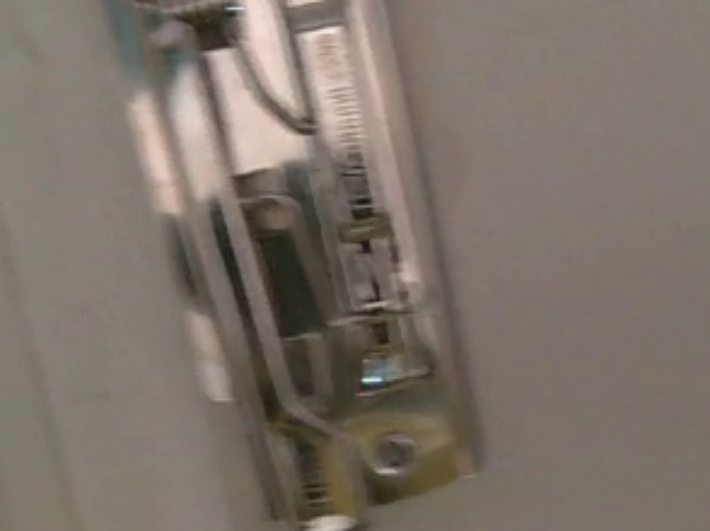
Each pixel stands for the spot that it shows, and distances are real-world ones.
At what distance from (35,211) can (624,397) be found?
0.084m

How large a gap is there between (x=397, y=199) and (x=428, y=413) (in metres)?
0.030

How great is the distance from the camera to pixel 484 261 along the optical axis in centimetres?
13.0

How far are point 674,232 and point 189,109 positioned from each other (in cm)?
6.8

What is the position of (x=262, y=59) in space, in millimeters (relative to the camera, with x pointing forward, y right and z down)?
(128, -12, -27)

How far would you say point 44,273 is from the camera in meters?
0.126

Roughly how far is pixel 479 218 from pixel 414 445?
3.2cm

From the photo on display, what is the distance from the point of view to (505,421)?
0.427ft

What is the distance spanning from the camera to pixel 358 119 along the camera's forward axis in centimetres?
12.8

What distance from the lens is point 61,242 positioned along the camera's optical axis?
0.126 meters

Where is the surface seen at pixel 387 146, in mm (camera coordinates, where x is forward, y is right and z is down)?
(129, 4, -16)

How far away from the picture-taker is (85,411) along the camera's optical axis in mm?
127

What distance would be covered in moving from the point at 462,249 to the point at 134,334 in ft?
0.150

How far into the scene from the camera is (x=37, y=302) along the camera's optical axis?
0.126m

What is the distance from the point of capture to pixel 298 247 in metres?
0.128

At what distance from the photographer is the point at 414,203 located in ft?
0.423

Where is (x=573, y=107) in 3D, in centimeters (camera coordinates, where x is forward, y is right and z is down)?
(13.0, 3.0, -2.1)

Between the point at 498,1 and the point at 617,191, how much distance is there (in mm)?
30
